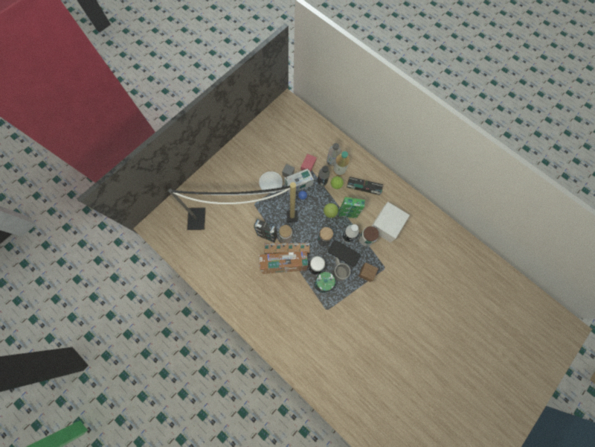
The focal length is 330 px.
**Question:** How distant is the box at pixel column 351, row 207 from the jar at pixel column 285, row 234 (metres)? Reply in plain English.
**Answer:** The segment joining the jar at pixel column 285, row 234 and the box at pixel column 351, row 207 has a length of 0.32m.

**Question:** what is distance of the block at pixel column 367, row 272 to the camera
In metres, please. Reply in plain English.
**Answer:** The photo places the block at pixel column 367, row 272 at a depth of 1.46m.

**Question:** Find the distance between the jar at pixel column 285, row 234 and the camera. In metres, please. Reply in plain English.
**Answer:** The range from the camera to the jar at pixel column 285, row 234 is 1.43m.

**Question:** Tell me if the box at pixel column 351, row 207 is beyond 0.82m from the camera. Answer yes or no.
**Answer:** Yes

